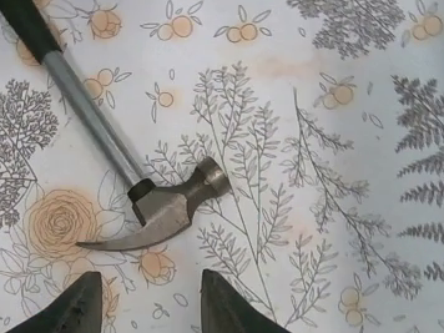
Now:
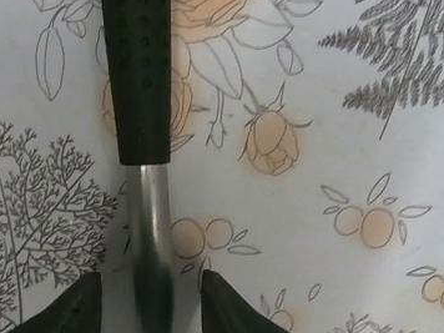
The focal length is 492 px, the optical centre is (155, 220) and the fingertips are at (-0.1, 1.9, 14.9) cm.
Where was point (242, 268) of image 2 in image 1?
[128, 84]
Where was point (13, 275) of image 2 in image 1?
[19, 156]
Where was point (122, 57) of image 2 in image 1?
[18, 21]
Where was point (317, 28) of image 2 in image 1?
out of view
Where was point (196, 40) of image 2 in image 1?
[45, 5]
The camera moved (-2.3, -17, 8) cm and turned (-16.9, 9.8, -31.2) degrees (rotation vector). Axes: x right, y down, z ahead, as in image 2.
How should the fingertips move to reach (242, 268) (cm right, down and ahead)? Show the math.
Match in image 1: (128, 84)
Lens distortion: small
Without the rotation = (128, 84) rotated by (16.9, -9.8, 31.2) degrees = (166, -104)
Shift in y = -104 - 268 = -372 px
Pixels from centre = -104 - 220 = -324 px
Depth = (focal length * move down - pixels from centre * move ahead) / shift = (492 * (-17) - (-324) * 8) / (-372) = (-8364 - (-2592)) / (-372) = -5772 / (-372) = 15.5 cm
Right of the camera = (x - centre x) * depth / focal length = (242 - 155) * 15.5 / 492 = 2.7 cm
Down from the camera = (y - centre y) * depth / focal length = (268 - 220) * 15.5 / 492 = 1.5 cm
From the fingertips = (right, down, depth) - fingertips = (2.7, 1.5, 15.5) - (-0.1, 1.9, 14.9) = (2.8, -0.4, 0.6) cm
Between the fingers? maybe
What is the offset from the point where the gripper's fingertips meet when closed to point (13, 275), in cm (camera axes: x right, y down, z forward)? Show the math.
Match in image 1: (19, 156)
Lens distortion: small
Without the rotation = (19, 156) rotated by (16.9, -9.8, 31.2) degrees = (13, -105)
Shift in y = -105 - 275 = -380 px
Pixels from centre = -105 - 220 = -325 px
Depth = (focal length * move down - pixels from centre * move ahead) / shift = (492 * (-17) - (-325) * 8) / (-380) = (-8364 - (-2600)) / (-380) = -5764 / (-380) = 15.2 cm
Right of the camera = (x - centre x) * depth / focal length = (13 - 155) * 15.2 / 492 = -4.4 cm
Down from the camera = (y - centre y) * depth / focal length = (275 - 220) * 15.2 / 492 = 1.7 cm
From the fingertips = (right, down, depth) - fingertips = (-4.4, 1.7, 15.2) - (-0.1, 1.9, 14.9) = (-4.3, -0.2, 0.3) cm
Between the fingers? maybe
